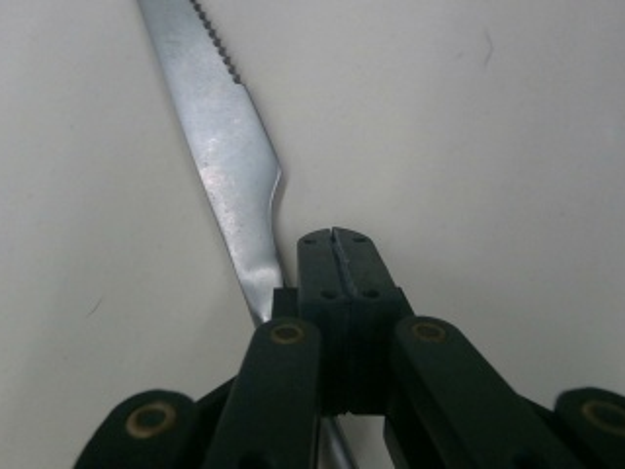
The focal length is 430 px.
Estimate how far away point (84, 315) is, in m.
0.114
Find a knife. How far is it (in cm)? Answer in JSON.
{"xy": [229, 143], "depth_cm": 11.8}
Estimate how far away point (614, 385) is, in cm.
10.9
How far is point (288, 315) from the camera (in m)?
0.083
